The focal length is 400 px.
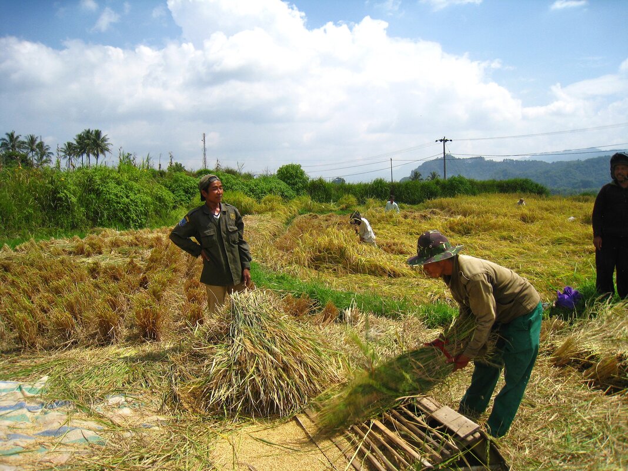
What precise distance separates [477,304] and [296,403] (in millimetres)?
1538

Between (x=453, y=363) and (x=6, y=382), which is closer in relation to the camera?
(x=453, y=363)

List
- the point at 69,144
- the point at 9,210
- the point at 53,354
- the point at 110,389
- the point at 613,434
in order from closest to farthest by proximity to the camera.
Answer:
1. the point at 613,434
2. the point at 110,389
3. the point at 53,354
4. the point at 9,210
5. the point at 69,144

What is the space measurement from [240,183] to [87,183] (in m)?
8.18

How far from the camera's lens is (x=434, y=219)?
14141 millimetres

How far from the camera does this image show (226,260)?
3908 mm

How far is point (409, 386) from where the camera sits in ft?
8.52

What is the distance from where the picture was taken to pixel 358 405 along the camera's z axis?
8.45ft

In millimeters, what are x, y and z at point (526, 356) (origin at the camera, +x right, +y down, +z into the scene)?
(1314, 745, 2496)

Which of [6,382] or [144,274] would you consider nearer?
[6,382]

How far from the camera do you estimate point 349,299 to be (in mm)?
5258

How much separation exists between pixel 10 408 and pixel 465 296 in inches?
128

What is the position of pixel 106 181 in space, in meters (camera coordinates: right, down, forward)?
(-5.52, -1.44, 10.75)

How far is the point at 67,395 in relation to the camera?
121 inches

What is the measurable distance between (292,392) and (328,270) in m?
4.50

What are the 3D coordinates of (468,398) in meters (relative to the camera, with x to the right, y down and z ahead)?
(1.10, 1.16, 2.87)

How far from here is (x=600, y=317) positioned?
3963 millimetres

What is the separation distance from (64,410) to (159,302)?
202 centimetres

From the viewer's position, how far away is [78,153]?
5341cm

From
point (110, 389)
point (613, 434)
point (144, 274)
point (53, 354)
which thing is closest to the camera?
point (613, 434)

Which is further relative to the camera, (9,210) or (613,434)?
(9,210)

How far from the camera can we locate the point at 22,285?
503 cm

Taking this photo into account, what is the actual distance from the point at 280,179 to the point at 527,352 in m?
23.0
